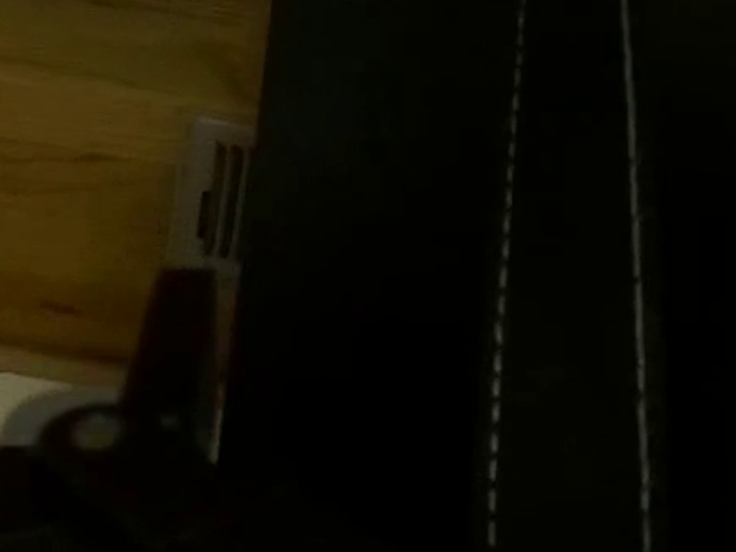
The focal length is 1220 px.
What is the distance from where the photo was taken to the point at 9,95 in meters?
0.899

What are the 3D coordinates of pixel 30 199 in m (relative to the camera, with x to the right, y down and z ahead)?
(-0.262, -0.060, 0.937)

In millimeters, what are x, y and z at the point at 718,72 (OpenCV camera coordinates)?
(112, -66, 395)

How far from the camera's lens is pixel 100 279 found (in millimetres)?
968

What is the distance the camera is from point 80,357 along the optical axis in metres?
1.002

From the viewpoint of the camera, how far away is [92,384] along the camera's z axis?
39.03 inches

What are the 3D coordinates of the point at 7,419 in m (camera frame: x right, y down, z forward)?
(-0.275, 0.109, 0.930)

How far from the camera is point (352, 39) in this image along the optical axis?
39.6cm

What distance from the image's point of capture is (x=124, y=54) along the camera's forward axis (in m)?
0.882

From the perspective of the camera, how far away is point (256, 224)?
428mm

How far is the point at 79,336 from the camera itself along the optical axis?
0.992m

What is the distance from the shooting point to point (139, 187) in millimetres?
930

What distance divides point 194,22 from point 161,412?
0.778 meters
